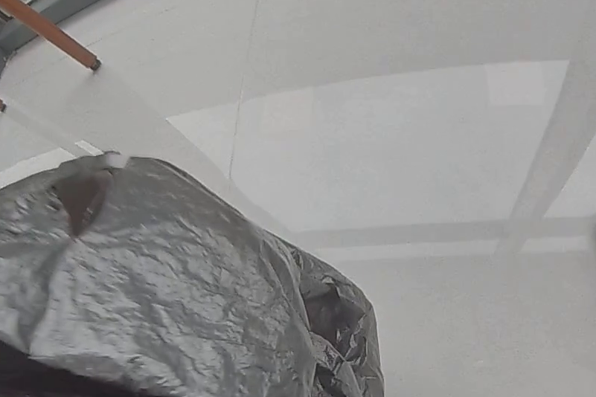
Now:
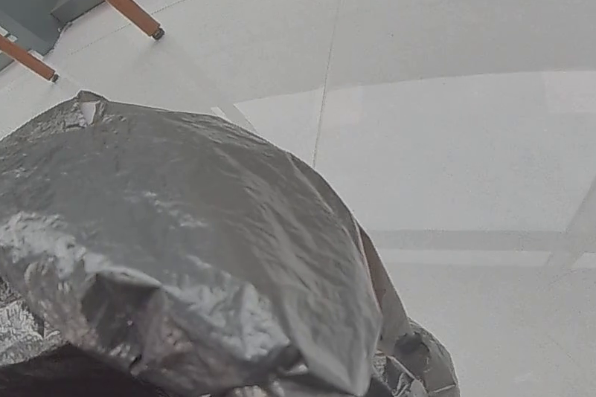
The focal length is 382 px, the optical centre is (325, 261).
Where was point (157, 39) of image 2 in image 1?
[94, 70]
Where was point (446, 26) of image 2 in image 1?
[340, 50]
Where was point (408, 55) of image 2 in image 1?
[306, 79]
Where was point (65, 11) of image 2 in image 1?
[9, 41]
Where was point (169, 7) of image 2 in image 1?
[105, 38]
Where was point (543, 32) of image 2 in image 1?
[423, 49]
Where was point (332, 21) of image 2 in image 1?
[244, 51]
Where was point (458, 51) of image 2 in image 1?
[349, 73]
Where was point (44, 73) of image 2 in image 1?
out of view
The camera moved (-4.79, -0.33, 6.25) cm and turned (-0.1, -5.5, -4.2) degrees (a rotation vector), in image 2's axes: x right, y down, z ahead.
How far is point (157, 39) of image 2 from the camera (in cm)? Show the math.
Same point in image 1: (94, 70)
Lens distortion: too large to triangulate
Depth by eye: about 53.8 cm
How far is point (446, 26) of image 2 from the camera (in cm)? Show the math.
Same point in image 1: (340, 50)
Lens distortion: too large to triangulate
Depth by eye: about 33.8 cm
